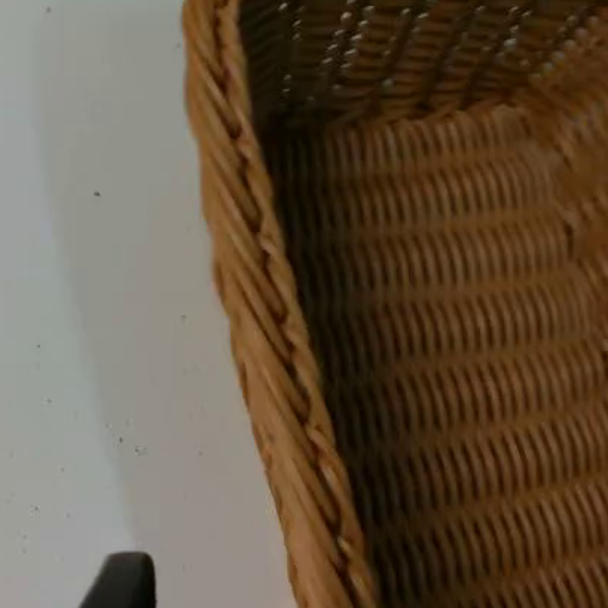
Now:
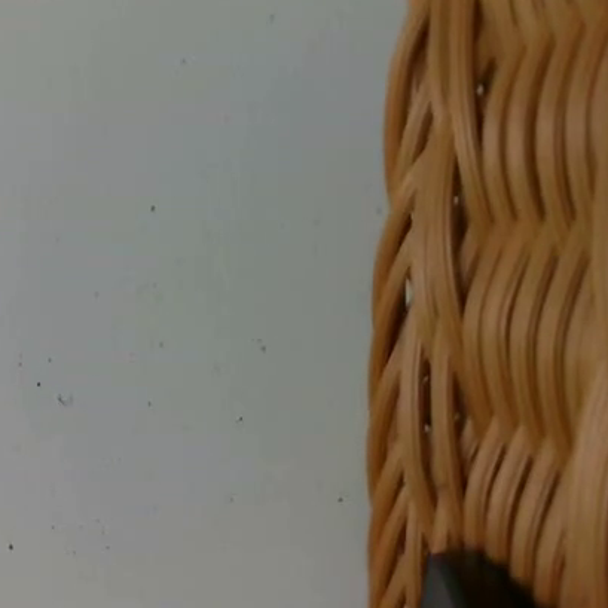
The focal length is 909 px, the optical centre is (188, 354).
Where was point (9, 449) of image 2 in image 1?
[109, 486]
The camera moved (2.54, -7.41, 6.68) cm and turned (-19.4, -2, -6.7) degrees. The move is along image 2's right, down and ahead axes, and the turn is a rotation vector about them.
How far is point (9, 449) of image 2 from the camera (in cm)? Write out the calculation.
Match in image 1: (109, 486)
Lens distortion: small
With the camera's turn undone = (109, 486) rotated by (19.4, 2, 6.7) degrees = (144, 167)
Parallax in y = 167 - 449 = -282 px
Pixels from centre = 167 - 354 = -187 px
Depth = (focal length * move down - pixels from centre * move ahead) / parallax = (909 * (-7.41) - (-187) * 6.68) / (-282) = (-6735.69 - (-1249.16)) / (-282) = -5486.53 / (-282) = 19.5 cm
